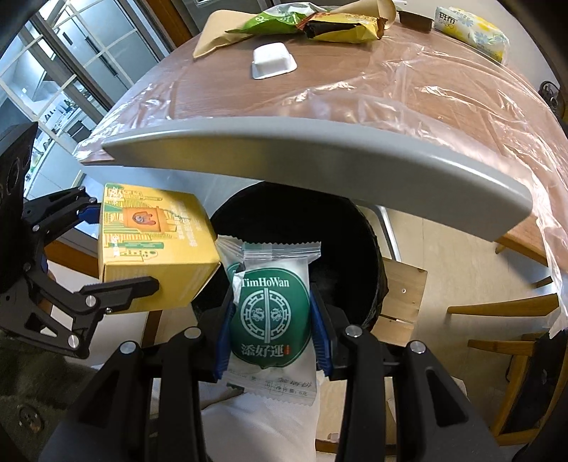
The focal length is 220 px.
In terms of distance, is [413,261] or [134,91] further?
[413,261]

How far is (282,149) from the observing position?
83 mm

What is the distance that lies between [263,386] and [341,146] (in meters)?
0.111

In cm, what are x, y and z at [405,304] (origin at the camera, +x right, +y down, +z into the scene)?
(27.4, 13.4, 39.0)

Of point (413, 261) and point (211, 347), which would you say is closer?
point (211, 347)

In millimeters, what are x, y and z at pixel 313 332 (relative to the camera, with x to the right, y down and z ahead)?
(18, 43, 95)

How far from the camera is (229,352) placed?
0.088 meters

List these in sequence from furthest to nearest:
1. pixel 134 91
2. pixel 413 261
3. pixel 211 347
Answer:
pixel 413 261 → pixel 134 91 → pixel 211 347

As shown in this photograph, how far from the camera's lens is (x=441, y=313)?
2.254 ft

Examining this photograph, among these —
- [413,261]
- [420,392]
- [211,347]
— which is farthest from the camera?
[413,261]

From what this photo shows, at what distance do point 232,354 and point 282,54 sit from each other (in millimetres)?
195

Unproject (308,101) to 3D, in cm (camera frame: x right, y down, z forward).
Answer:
(1.9, -7.9, 10.6)

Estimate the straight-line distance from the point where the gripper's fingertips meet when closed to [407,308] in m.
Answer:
0.392

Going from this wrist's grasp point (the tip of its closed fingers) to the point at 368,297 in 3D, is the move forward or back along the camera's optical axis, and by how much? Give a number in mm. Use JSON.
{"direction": "forward", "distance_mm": 112}

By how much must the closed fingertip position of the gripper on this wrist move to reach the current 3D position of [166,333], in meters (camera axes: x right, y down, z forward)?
(-0.580, 0.460, 0.867)

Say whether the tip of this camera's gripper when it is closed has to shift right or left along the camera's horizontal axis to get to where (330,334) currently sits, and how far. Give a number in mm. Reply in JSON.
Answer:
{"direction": "right", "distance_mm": 20}

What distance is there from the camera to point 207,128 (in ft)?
0.291

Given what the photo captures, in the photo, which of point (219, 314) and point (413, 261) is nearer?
point (219, 314)

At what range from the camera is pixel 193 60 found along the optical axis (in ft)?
0.676

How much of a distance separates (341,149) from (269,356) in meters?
0.090

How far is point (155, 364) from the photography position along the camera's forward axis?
0.063m

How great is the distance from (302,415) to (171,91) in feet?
1.526

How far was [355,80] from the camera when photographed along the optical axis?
0.348 feet

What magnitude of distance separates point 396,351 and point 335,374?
2.8 cm

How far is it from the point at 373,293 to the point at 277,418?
0.223m

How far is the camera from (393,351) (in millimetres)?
70

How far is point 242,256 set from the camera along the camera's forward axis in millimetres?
117
